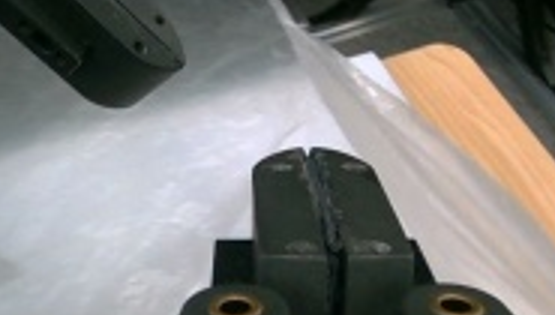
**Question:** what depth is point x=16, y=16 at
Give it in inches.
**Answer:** roughly 5.6 inches

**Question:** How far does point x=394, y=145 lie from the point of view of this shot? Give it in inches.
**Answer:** roughly 18.8 inches

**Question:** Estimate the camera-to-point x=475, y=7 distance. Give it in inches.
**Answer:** roughly 61.2 inches

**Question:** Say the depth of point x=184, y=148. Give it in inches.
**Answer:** roughly 17.8 inches

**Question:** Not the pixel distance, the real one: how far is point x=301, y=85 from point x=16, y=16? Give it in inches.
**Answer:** roughly 14.2 inches

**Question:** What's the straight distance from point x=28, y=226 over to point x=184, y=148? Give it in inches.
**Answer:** roughly 4.5 inches

